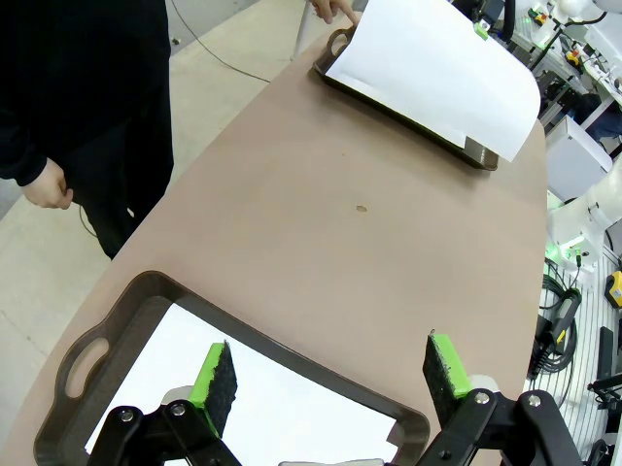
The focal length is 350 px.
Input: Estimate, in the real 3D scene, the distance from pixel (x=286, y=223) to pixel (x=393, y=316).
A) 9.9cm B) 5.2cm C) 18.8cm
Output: C
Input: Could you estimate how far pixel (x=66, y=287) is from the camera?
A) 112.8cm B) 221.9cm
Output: A
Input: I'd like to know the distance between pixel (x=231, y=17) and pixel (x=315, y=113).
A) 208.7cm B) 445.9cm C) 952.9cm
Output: A
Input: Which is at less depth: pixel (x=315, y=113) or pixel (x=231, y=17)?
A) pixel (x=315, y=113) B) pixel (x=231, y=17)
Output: A
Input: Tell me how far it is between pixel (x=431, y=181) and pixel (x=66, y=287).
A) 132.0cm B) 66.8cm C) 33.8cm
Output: A
